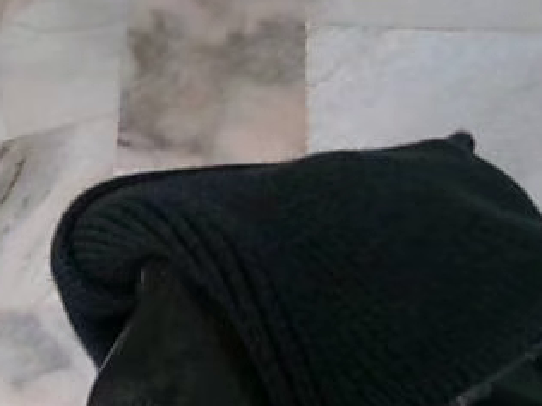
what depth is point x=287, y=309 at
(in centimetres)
Approximately 6 cm.
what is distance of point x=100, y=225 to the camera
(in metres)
Approximately 0.09 m.
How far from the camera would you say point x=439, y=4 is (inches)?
Approximately 38 in.
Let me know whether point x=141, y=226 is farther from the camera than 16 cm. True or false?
False.
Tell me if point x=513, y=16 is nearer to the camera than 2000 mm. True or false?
True.
